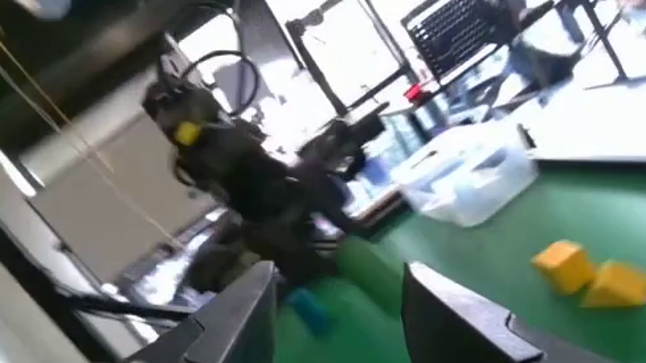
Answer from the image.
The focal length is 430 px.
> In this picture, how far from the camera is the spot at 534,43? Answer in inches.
Approximately 142.0in.
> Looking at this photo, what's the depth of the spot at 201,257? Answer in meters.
Maybe 1.146m.
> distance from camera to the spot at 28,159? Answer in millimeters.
Depth: 3316mm.
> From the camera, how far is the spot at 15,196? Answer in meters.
Roughly 3.043m.
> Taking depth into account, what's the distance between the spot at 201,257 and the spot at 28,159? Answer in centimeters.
Somewhere around 298.0cm.
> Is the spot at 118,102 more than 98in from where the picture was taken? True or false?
True.
